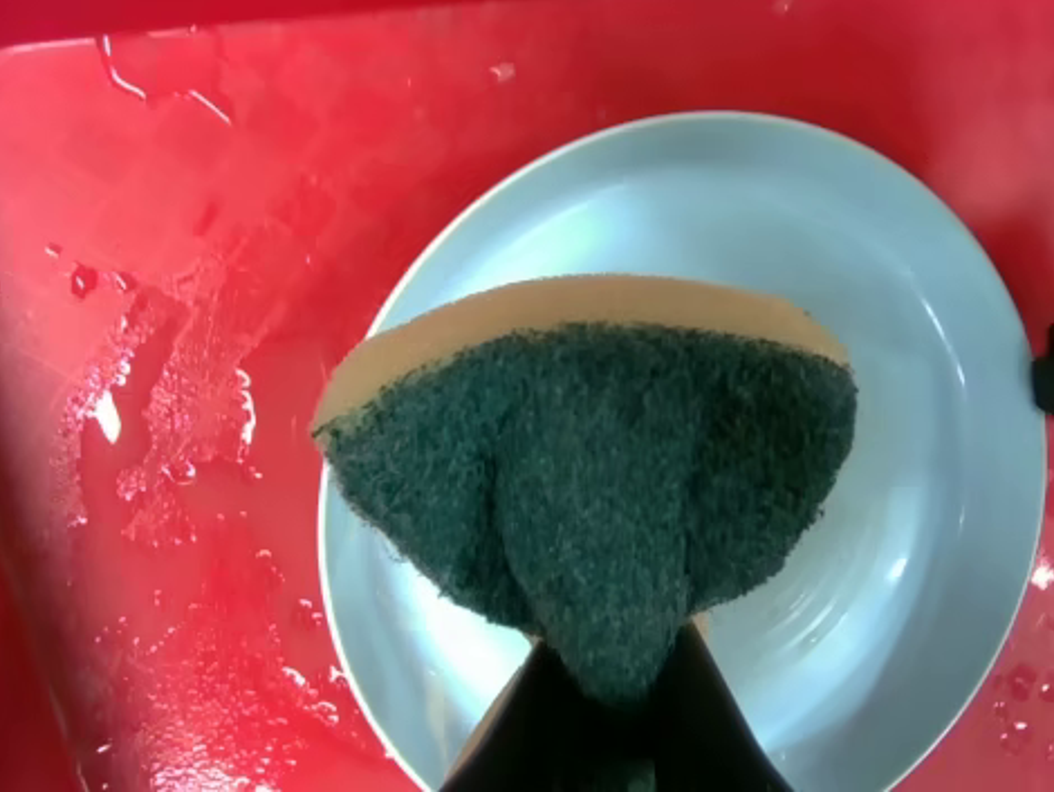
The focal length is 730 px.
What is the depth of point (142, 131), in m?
0.150
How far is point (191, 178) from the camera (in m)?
0.153
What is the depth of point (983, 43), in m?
0.201
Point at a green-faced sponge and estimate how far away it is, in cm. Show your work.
Position in the image: (588, 490)
Endpoints: (443, 591), (727, 289)
Size in pixels = √((727 − 443)² + (591 − 289)²) = 415 px
Real size ≈ 4.6 cm
Depth = focal length × real size / size in pixels = 730 × 4.6 / 415 = 8.1 cm
